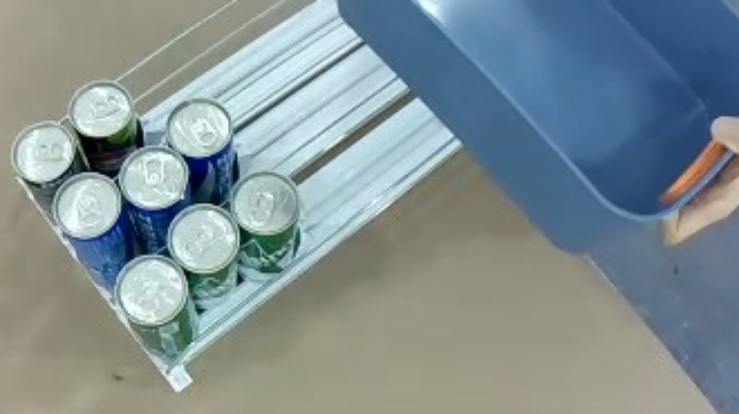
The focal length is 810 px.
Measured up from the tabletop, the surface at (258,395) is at 0.0 inches.
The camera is 27.2 inches above the tabletop.
